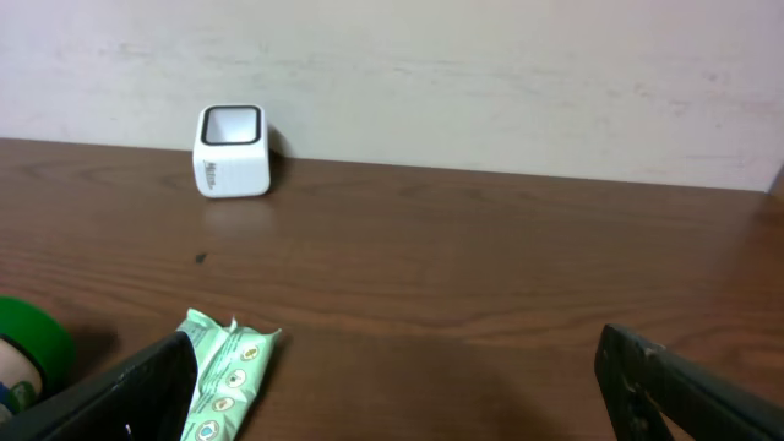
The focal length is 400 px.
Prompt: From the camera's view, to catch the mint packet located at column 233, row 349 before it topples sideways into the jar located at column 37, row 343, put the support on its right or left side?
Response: left

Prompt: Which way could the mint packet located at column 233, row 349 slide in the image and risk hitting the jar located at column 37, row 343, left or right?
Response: left

